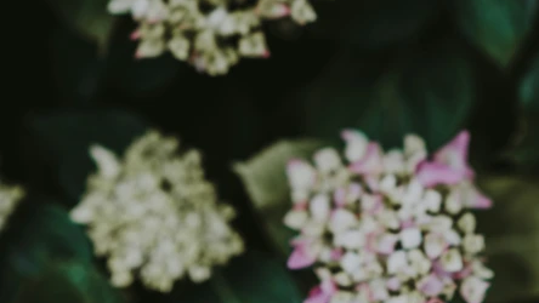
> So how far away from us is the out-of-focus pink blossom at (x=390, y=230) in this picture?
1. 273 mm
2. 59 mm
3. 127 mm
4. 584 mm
4
